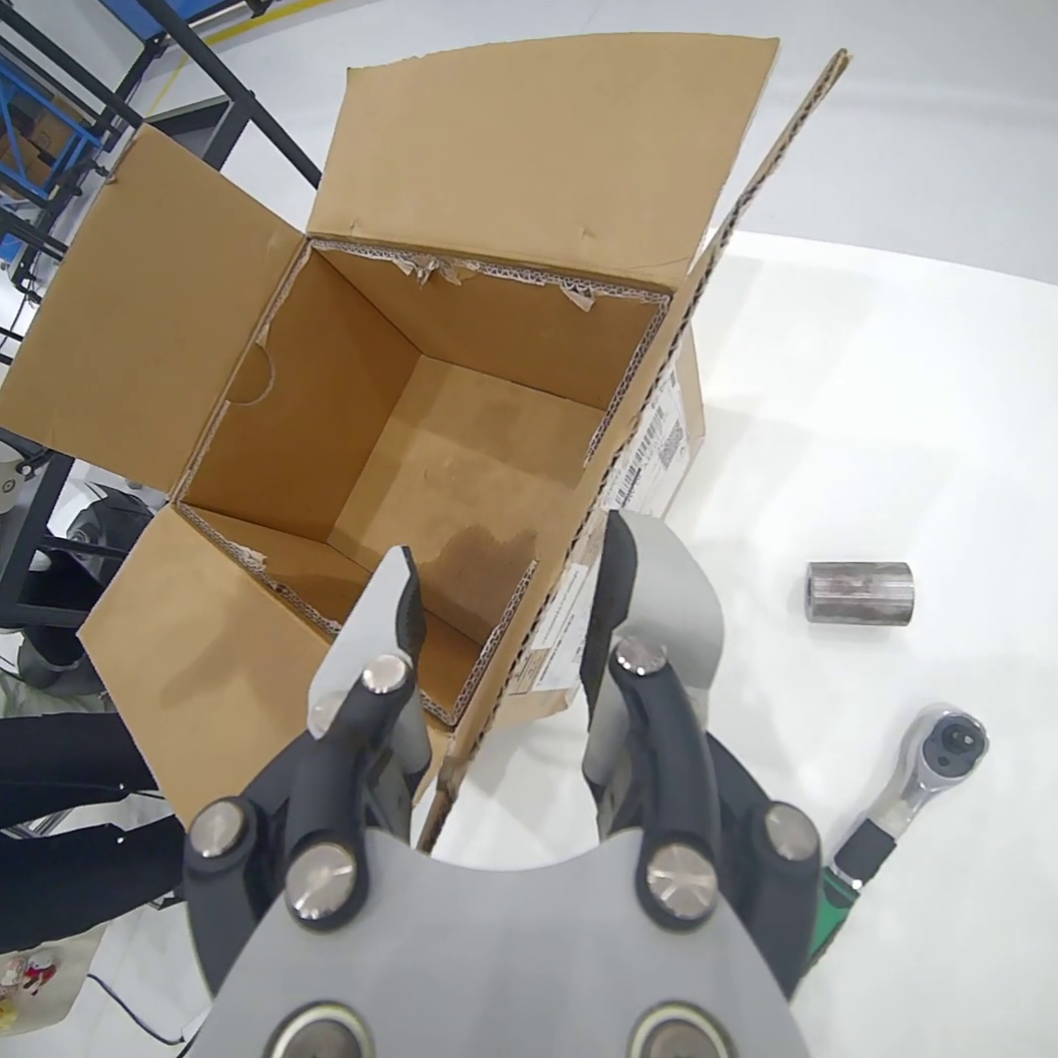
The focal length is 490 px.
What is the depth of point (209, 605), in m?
0.296
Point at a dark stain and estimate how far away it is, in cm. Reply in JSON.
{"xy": [488, 546], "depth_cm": 41.0}
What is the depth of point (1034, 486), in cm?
27.0
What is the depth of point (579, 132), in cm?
24.4
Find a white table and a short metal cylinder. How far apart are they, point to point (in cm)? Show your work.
White table: at (948, 401), depth: about 29.7 cm
Short metal cylinder: at (860, 595), depth: about 27.2 cm
Difference in the image plane: about 14.8 cm
Depth difference = 29.7 - 27.2 = 2.5 cm
Total distance = sqrt(difference in the image plane^2 + depth difference^2) = sqrt(14.8^2 + 2.5^2) = 15.0 cm
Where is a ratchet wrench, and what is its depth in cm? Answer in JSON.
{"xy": [912, 792], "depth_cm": 26.8}
